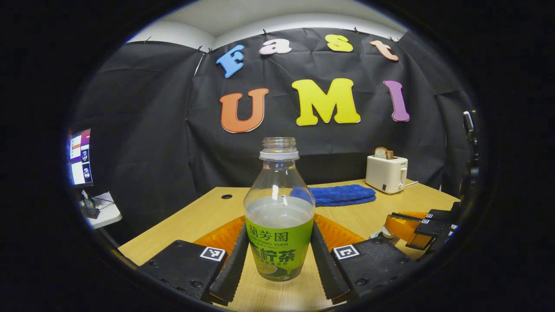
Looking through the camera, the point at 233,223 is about 0.120 m away.
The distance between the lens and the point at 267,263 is 0.096 m.
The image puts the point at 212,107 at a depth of 0.668 m.
